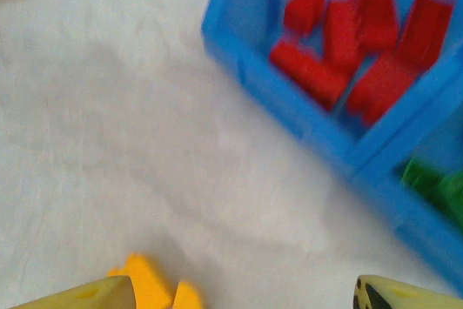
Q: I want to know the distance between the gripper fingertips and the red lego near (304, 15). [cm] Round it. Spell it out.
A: Twenty-five centimetres
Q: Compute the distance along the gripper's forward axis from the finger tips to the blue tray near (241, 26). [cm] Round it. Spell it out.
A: Twenty-two centimetres
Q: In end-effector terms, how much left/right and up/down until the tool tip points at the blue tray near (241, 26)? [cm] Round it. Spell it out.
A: Left by zero centimetres; up by five centimetres
